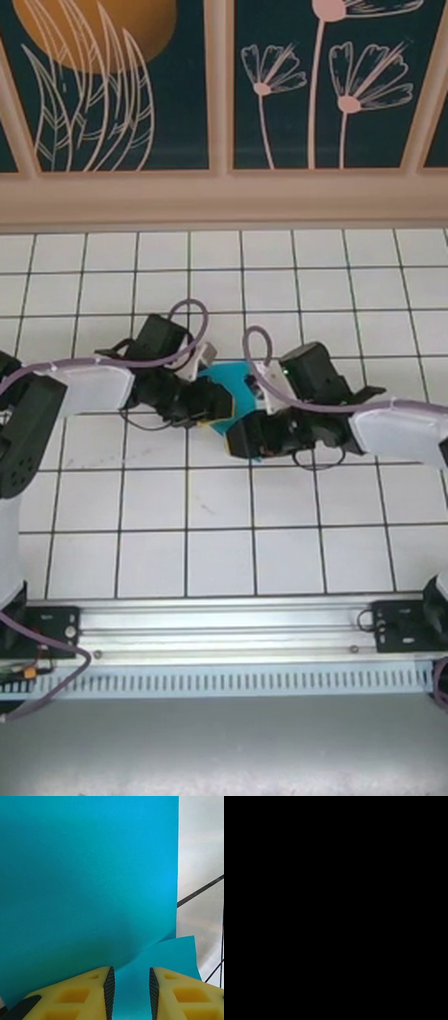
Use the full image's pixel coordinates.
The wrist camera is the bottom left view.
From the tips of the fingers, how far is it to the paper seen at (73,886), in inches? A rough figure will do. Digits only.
2
